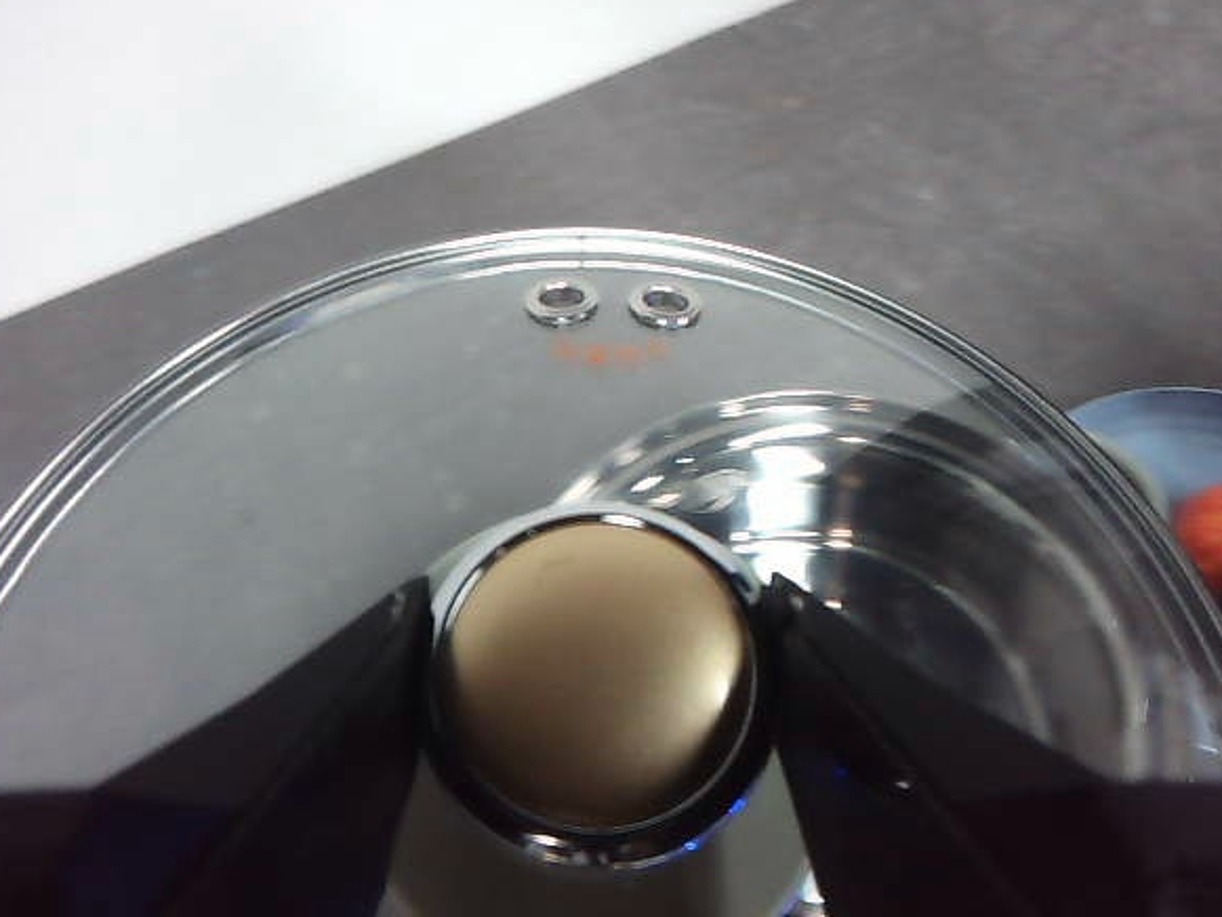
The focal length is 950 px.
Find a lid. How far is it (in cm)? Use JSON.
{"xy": [779, 421], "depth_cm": 18.4}
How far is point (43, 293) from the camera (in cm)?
73.2
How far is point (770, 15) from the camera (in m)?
0.874
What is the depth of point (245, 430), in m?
0.185
